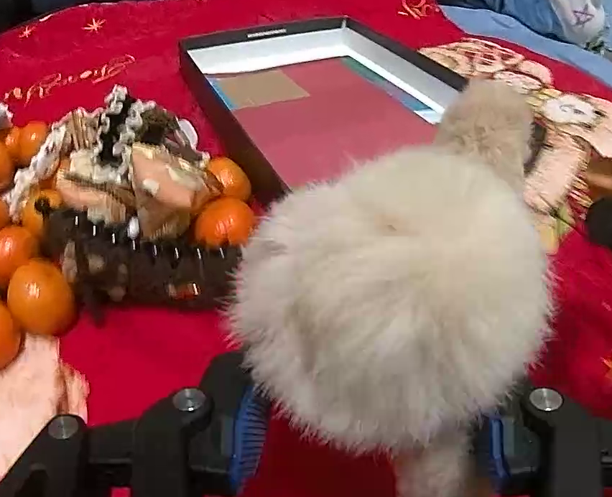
1. Find the real distance, not the image one, between the spot at (379, 493) and the spot at (333, 251). Report lengths in millimetres. No need to be exact. Leave out the unit.
130
2. The spot at (379, 493) is how far from the camera? Report lengths in millimetres. No need to be exact. Leave out the unit.
157
3. Nearer to camera: the spot at (457, 274), or the spot at (131, 91)?
spot at (457, 274)
